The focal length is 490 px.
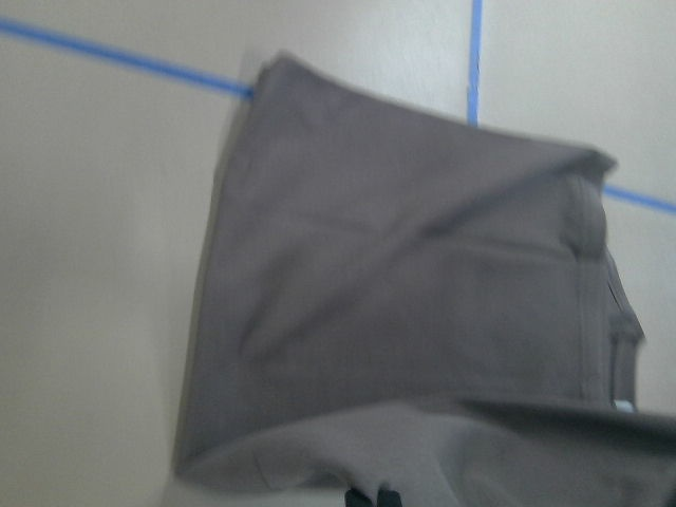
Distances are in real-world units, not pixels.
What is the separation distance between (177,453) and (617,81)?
0.50 m

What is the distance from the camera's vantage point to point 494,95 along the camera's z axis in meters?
0.43

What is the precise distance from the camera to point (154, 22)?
1.160 feet

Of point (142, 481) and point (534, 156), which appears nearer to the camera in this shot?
point (142, 481)

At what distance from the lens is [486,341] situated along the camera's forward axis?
381 mm

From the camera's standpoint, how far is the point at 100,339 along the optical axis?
1.004 feet

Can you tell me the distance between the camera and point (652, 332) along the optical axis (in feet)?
1.41

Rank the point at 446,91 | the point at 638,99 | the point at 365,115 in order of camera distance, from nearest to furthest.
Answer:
the point at 365,115
the point at 446,91
the point at 638,99

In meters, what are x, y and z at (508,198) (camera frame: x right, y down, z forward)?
(0.142, -0.049, 0.411)

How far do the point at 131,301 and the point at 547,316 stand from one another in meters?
0.32

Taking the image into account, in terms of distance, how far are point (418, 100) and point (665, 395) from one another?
12.96 inches

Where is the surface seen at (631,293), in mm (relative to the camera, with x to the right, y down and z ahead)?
(257, 32, 431)

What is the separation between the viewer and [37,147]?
0.32 meters

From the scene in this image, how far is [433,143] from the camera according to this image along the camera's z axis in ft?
1.31

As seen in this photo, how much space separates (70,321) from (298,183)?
0.574ft

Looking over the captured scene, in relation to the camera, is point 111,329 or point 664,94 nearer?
point 111,329

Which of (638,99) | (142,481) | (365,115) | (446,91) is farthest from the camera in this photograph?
(638,99)

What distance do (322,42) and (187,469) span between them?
0.32 m

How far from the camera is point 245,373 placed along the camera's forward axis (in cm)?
32.6

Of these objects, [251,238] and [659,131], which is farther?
[659,131]

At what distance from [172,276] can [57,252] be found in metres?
0.07

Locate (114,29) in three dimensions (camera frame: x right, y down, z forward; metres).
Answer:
(-0.157, -0.160, 0.344)

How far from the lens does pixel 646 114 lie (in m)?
0.48
